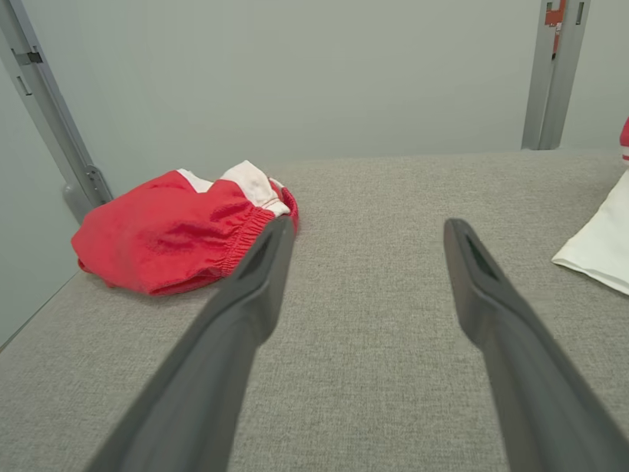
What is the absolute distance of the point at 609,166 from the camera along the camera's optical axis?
355mm

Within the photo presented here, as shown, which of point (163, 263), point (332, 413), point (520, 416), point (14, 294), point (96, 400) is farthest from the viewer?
point (14, 294)

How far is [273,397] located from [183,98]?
0.70 m

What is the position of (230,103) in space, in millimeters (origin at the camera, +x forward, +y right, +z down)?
(757, -167, -266)

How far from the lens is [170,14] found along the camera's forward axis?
67.9cm

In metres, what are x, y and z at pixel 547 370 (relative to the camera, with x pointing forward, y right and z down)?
(0.063, 0.040, 0.024)

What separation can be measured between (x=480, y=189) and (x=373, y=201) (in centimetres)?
10.3

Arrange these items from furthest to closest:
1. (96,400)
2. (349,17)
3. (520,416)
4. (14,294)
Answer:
(14,294) → (349,17) → (96,400) → (520,416)

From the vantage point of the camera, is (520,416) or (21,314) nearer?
(520,416)

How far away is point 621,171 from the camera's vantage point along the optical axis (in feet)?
1.12

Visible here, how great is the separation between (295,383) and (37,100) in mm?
808

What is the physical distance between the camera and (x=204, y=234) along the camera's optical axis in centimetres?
29.3

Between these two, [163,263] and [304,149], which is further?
[304,149]

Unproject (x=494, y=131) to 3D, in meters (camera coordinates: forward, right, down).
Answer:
(0.686, 0.348, -0.203)

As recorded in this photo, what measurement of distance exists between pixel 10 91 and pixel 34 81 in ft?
0.32

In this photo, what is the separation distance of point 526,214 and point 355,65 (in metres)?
0.48

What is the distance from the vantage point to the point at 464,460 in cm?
17.4

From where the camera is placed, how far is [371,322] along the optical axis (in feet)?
0.79

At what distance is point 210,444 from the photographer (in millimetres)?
65

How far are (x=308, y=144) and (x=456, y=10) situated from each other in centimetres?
36.7

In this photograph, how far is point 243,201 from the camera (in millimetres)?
307

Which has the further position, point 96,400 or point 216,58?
point 216,58

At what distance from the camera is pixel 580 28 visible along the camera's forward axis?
55.6 cm
